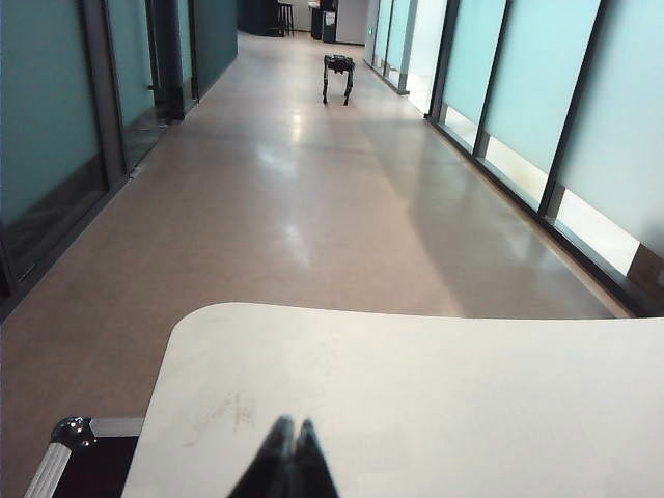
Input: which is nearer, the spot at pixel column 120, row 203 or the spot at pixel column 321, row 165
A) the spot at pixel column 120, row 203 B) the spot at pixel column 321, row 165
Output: A)
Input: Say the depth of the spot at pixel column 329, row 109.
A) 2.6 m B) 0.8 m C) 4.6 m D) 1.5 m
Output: C)
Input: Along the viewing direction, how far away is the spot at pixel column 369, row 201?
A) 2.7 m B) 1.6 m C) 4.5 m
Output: A)
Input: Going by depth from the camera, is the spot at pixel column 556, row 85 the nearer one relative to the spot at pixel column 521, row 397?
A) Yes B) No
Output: B)
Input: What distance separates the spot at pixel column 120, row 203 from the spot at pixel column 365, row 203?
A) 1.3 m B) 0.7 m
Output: A)
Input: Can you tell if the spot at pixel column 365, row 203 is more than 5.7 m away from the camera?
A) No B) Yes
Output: A)
